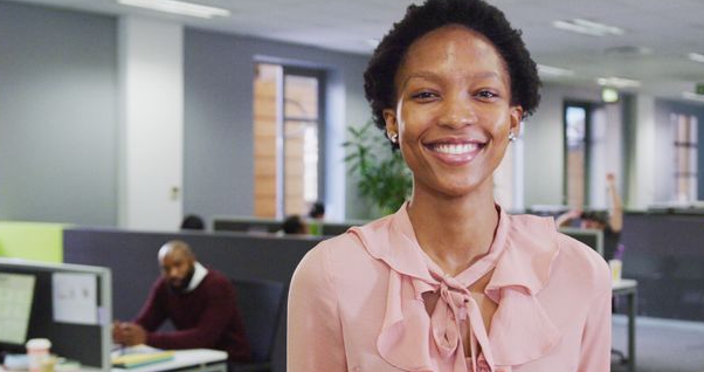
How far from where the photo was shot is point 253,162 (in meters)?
10.3

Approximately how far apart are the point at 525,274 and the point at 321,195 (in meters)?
10.4

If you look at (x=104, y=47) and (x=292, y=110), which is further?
(x=292, y=110)

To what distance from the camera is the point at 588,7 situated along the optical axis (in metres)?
8.25

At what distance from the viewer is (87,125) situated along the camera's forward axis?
8856 millimetres

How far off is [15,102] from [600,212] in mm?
5119

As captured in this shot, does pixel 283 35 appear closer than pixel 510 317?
No

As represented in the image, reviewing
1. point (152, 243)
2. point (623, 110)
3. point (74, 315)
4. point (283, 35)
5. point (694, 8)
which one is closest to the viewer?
point (74, 315)

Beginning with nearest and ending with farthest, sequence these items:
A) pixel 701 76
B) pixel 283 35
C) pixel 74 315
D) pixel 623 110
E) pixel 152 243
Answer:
pixel 74 315 < pixel 152 243 < pixel 283 35 < pixel 701 76 < pixel 623 110

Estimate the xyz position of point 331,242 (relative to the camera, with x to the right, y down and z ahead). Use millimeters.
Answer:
(-23, 64, 1108)

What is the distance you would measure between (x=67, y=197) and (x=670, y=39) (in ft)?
20.6

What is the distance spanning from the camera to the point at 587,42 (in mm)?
10617

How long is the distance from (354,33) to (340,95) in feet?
5.02

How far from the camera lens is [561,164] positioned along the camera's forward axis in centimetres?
1526

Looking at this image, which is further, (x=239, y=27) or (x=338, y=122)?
(x=338, y=122)

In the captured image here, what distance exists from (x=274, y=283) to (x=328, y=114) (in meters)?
7.05

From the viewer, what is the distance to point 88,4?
8.34m

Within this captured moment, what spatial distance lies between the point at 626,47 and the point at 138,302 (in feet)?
22.4

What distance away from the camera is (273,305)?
4391mm

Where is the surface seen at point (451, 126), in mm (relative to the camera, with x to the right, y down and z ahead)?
(108, -64, 1062)

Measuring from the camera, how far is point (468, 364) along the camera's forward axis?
1032 mm

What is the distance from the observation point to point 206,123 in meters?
9.86

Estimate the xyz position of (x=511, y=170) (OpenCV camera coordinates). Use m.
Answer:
(2.36, -0.23, 14.58)
